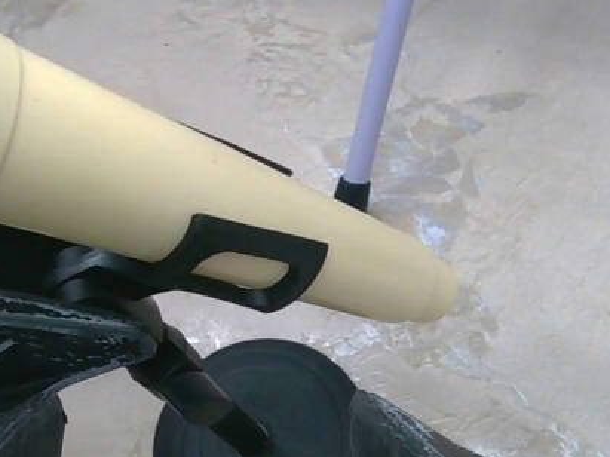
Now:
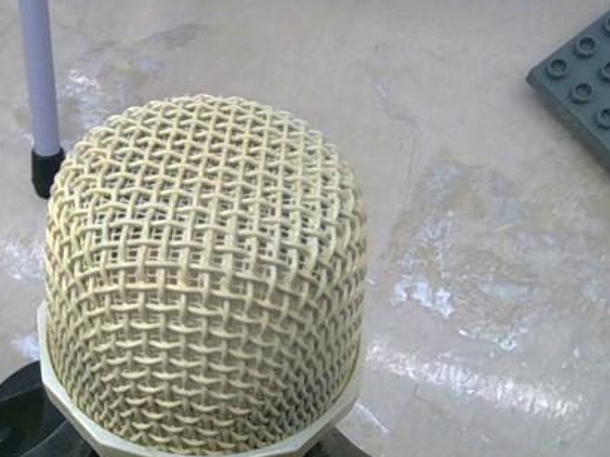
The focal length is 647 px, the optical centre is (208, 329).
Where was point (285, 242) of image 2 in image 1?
moved
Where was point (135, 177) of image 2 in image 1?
moved
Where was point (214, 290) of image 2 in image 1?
moved
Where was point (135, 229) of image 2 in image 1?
moved
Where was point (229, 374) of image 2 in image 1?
moved
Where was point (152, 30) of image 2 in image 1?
[477, 93]
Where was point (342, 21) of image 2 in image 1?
out of view
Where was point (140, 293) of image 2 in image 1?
moved
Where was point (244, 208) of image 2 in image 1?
moved
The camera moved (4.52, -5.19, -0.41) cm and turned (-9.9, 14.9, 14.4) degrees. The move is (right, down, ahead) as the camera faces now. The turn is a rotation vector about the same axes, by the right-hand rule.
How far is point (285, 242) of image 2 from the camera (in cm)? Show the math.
Same point in image 1: it moved, so can't triangulate
Depth: about 7.2 cm
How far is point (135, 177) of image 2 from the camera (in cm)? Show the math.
Same point in image 1: it moved, so can't triangulate
Depth: about 7.5 cm
